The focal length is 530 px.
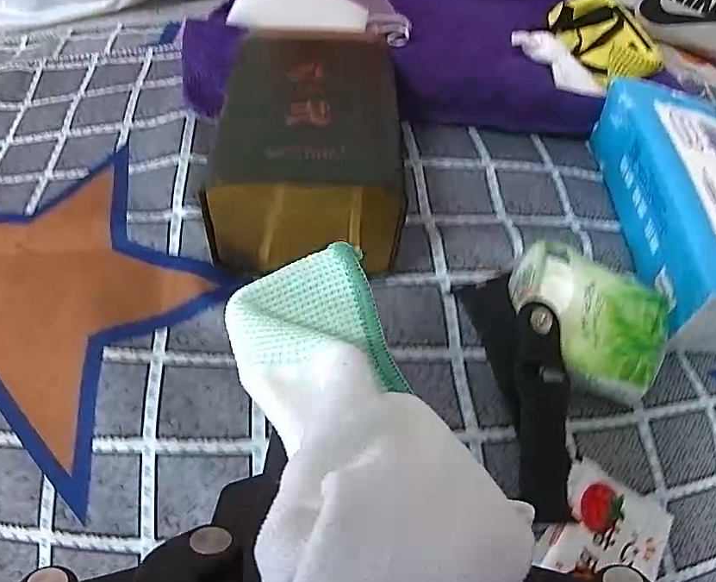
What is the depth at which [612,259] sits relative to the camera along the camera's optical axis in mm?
268

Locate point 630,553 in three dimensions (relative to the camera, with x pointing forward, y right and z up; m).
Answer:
(0.178, 0.114, -0.107)

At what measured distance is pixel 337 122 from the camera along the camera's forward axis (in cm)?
20.9

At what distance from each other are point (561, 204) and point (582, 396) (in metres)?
0.117

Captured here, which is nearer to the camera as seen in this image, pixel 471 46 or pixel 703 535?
pixel 703 535

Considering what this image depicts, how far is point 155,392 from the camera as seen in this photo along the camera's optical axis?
0.199 metres

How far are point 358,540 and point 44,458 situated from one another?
17.3 centimetres

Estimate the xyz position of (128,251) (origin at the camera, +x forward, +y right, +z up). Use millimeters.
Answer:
(237, -110, 19)

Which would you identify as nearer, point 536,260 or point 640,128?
point 536,260

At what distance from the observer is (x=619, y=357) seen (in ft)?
0.684

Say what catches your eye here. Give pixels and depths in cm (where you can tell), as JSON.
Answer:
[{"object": "light-blue box", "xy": [694, 205], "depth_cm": 22.0}, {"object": "small red-and-white packet", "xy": [607, 524], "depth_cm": 18.3}, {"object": "black clip", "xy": [538, 386], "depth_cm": 20.2}, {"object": "green-printed tissue pack", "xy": [599, 322], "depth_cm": 21.5}, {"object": "yellow-black pouch", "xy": [599, 37], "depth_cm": 37.0}, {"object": "purple towel", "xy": [470, 67]}]

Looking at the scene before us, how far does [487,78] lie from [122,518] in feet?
0.956

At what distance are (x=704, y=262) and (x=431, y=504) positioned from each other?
203 mm

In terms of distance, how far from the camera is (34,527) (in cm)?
16.2

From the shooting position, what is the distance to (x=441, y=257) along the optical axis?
0.835 feet

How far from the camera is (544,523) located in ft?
0.591

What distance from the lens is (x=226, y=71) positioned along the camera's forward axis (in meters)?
0.271

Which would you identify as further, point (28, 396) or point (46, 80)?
point (46, 80)
